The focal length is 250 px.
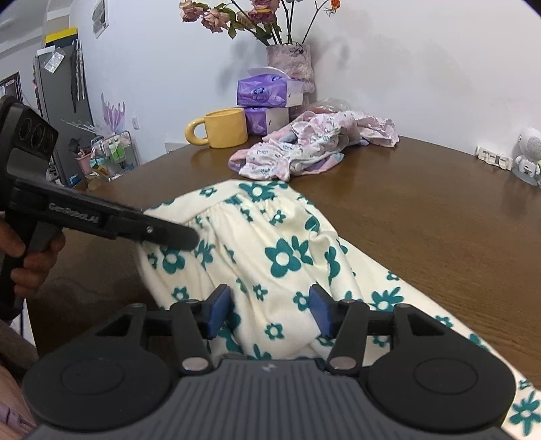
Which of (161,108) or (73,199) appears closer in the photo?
(73,199)

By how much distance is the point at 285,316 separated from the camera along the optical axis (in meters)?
0.140

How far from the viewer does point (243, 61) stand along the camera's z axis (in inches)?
29.75

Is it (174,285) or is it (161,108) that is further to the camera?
(161,108)

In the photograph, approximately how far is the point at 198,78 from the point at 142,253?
101.7 centimetres

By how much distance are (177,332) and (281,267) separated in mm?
97

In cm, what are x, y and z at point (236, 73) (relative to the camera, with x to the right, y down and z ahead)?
(-12.2, -57.5, 80.0)

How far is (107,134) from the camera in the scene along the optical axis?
1.690 metres

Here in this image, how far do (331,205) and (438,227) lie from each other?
0.135 meters

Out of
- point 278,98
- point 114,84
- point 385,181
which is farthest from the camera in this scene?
point 114,84

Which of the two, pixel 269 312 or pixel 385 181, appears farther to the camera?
pixel 385 181

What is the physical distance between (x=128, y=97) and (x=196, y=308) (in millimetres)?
1765

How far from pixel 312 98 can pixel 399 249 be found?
0.618 m

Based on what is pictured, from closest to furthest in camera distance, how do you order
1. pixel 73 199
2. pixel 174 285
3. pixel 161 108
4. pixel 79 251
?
pixel 73 199 < pixel 174 285 < pixel 79 251 < pixel 161 108

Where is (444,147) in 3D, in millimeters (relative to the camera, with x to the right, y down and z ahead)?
(442, -209, 503)

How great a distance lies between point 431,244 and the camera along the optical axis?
225 mm

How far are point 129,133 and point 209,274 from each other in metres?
1.776

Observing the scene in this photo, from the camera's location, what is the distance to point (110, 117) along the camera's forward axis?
5.269ft

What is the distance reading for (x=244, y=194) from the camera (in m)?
0.201

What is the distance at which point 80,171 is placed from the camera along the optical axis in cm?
191.5

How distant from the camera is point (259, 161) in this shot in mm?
377

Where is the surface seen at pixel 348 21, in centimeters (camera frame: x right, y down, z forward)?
(21.5, -56.9, 48.8)

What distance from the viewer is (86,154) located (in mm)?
1744
